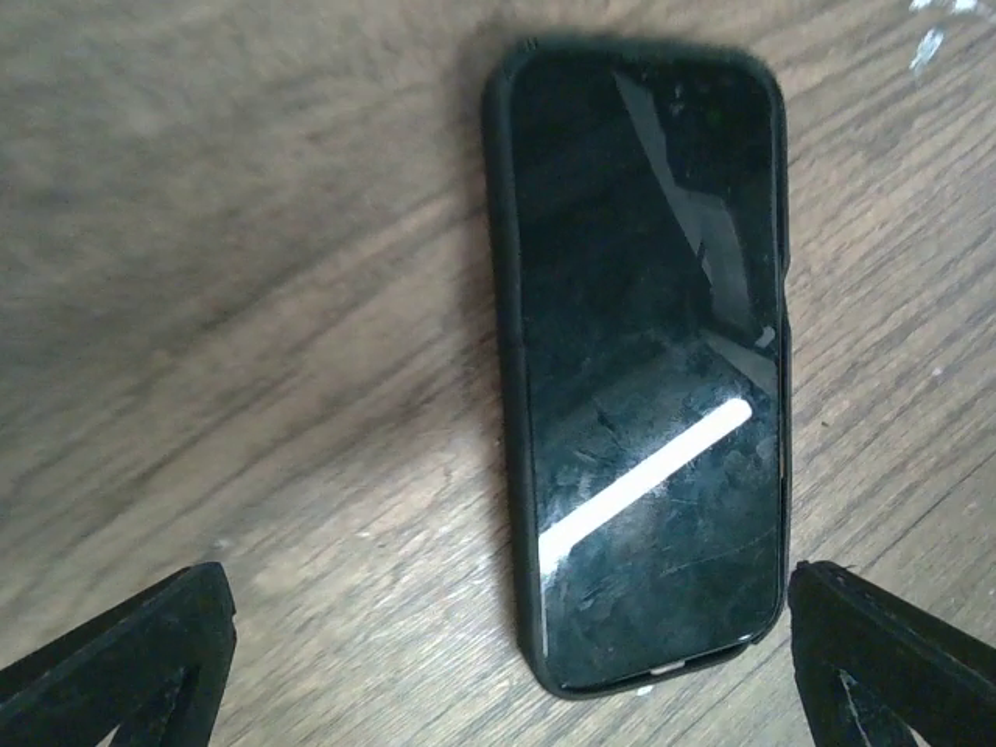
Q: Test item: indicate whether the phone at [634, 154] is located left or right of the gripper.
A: The answer is right.
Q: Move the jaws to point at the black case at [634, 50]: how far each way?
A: Move the gripper 28 millimetres right and 81 millimetres up.
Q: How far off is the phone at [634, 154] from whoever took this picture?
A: Depth: 135 millimetres.
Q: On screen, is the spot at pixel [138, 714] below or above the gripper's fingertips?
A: In the picture, the spot at pixel [138, 714] is below the gripper's fingertips.
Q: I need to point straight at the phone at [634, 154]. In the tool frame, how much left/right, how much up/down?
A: The alignment correction needed for the phone at [634, 154] in gripper coordinates is 28 millimetres right and 60 millimetres up.
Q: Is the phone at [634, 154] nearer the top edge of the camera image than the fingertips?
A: Yes.
